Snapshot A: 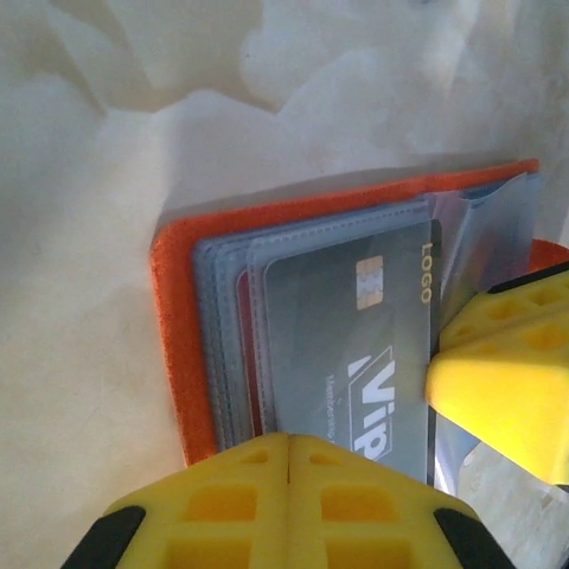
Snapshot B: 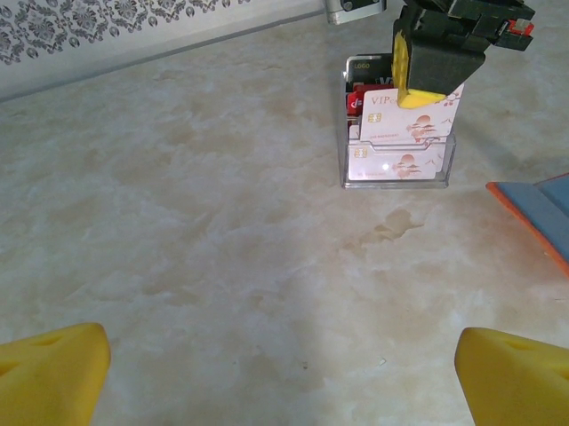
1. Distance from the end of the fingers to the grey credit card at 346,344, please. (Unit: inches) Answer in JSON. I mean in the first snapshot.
{"estimate_in": 1.1}
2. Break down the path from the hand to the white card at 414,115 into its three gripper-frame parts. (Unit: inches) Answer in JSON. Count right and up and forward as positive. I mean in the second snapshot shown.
{"right_in": 4.8, "up_in": 0.6, "forward_in": 10.2}
